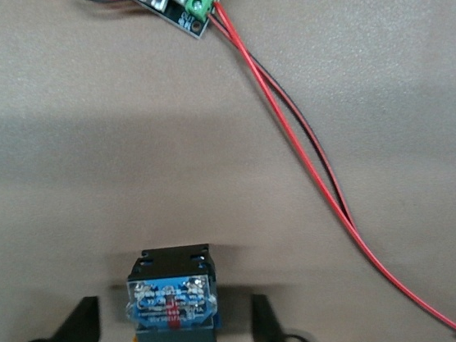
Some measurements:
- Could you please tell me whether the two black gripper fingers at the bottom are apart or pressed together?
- They are apart, with a gap between them.
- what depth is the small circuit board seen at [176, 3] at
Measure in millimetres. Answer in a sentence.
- Measured from the camera, the small circuit board seen at [176, 3] is 117 mm away.
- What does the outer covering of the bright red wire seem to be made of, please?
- Flexible plastic or rubber insulation
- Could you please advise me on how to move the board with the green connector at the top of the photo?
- Please hold the board gently by its edges and avoid tugging on the attached wires.
